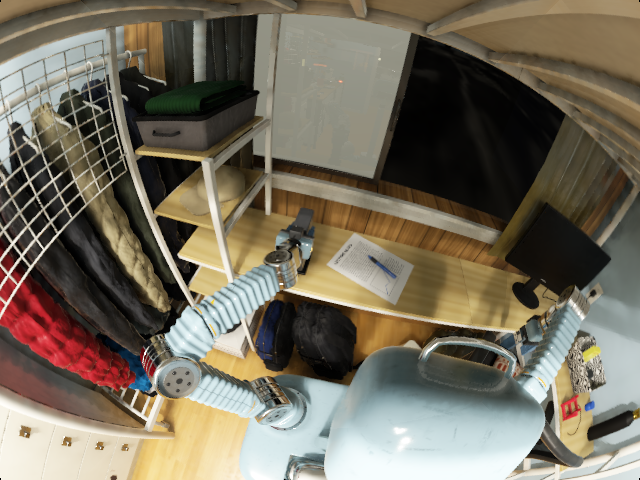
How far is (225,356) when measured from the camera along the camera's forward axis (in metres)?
1.212

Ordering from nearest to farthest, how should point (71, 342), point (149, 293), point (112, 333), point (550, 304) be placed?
1. point (71, 342)
2. point (112, 333)
3. point (149, 293)
4. point (550, 304)

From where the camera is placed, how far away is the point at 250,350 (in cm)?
126.8

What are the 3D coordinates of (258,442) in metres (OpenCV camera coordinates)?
(-0.205, 0.674, 0.582)

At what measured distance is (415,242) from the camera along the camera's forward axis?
3.563ft

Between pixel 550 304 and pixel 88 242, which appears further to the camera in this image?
pixel 550 304

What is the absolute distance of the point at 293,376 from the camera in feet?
2.568

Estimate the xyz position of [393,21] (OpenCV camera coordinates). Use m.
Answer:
(0.193, -0.574, 0.425)

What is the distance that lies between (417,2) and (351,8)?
0.853 ft

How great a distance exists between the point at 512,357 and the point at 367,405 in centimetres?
14.4

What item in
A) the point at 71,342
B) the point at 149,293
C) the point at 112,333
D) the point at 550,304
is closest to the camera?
the point at 71,342

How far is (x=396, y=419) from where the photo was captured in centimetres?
11.2

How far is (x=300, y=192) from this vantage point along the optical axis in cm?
101.7

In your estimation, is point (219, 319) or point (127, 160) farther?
point (127, 160)

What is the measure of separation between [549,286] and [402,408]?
3.886ft

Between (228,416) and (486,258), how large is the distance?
159.8 centimetres

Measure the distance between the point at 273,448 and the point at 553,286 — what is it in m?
1.323

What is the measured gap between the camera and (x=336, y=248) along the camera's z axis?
0.912 meters

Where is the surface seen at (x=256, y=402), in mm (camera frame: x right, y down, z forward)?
(-153, 393, 475)

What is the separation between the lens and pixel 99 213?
1.441ft

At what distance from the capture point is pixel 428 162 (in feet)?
36.861

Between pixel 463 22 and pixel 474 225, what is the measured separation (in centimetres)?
87.0
